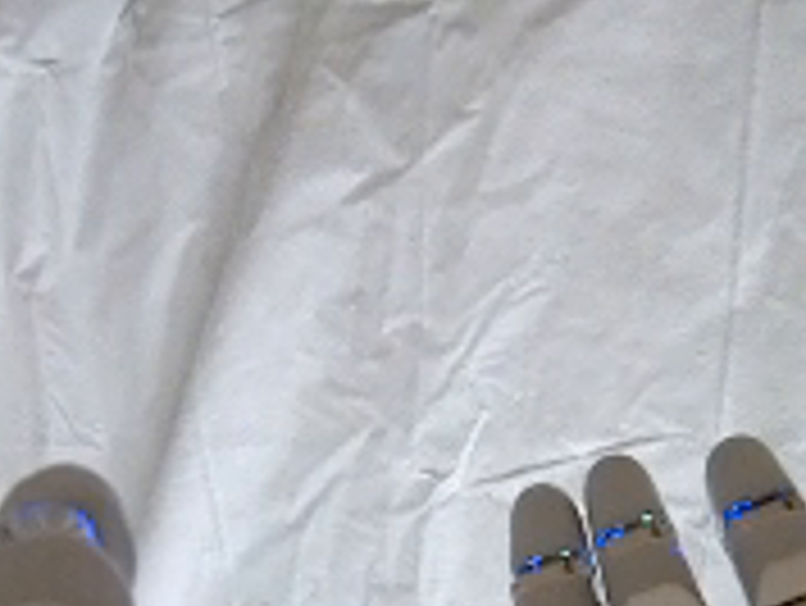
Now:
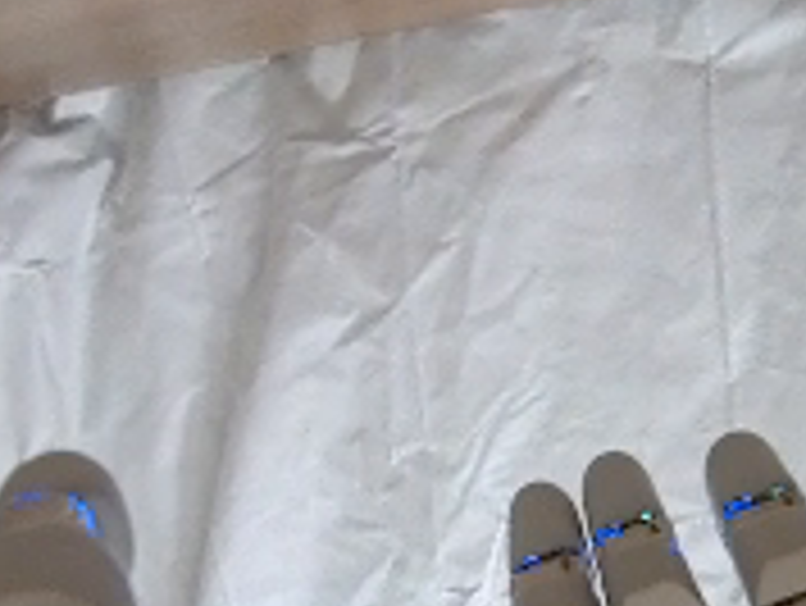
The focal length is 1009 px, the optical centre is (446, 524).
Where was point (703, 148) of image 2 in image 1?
[746, 58]
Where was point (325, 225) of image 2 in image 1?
[349, 73]
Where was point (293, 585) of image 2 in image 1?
[268, 440]
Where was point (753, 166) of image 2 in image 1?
[794, 86]
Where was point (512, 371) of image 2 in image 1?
[517, 258]
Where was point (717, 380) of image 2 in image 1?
[720, 303]
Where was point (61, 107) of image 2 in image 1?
out of view
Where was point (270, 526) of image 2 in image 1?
[254, 376]
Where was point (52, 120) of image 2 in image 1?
out of view
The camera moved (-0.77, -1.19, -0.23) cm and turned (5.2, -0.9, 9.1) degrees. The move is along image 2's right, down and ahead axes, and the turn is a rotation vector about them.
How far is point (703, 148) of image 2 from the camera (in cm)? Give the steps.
Match in image 1: (746, 58)
Lens distortion: small, but non-square pixels can throw off triangulation
Depth by eye ≈ 57.7 cm
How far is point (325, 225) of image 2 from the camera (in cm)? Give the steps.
Match in image 1: (349, 73)
Lens distortion: small, but non-square pixels can throw off triangulation
Depth by eye ≈ 69.8 cm
